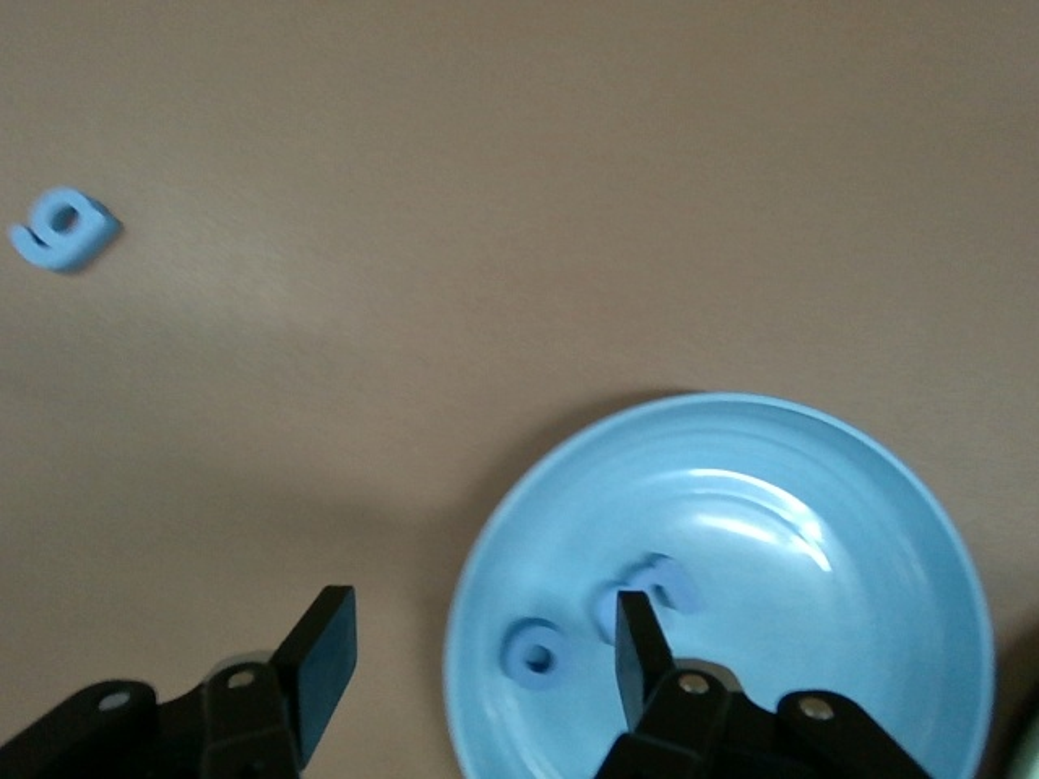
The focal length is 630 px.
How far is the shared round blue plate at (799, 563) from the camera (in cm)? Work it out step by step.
Physical span ≈ 18.4 cm
Edges: (460, 585), (978, 585)
Span in pixels = 978 − 460 = 518 px
Distance from the camera = focal length × physical span / span in pixels = 630 × 18.4 / 518 = 22.4 cm
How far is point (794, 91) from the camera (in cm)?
25.5
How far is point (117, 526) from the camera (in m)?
0.242
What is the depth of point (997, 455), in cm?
25.3
